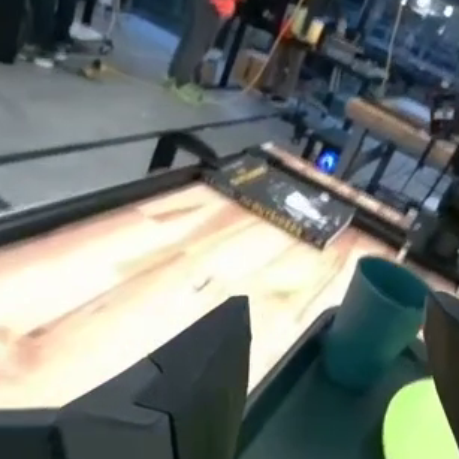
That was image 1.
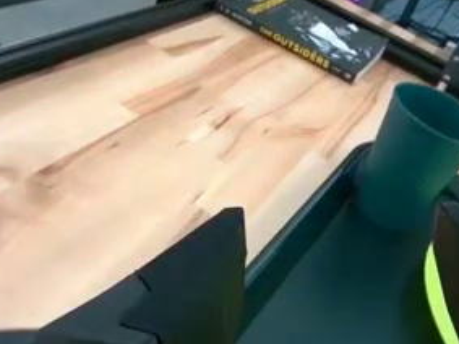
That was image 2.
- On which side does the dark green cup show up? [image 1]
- right
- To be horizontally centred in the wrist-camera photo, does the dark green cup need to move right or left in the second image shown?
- left
